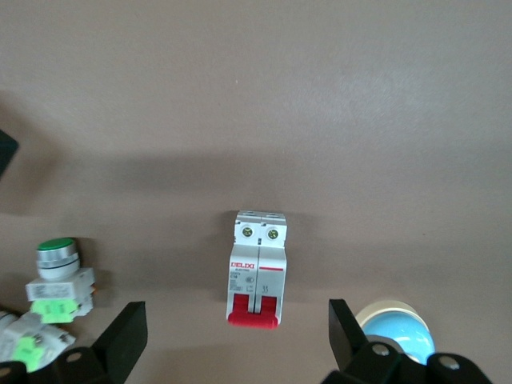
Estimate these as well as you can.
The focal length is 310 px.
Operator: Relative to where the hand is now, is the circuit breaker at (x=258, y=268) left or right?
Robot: My answer: right.
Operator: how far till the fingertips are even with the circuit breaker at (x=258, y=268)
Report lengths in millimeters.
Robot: Still 35 millimeters.
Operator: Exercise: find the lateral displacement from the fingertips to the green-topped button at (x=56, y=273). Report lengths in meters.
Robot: It's 0.15 meters to the left.
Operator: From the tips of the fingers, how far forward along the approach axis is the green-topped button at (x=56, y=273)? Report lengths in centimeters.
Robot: It's 8 centimeters.
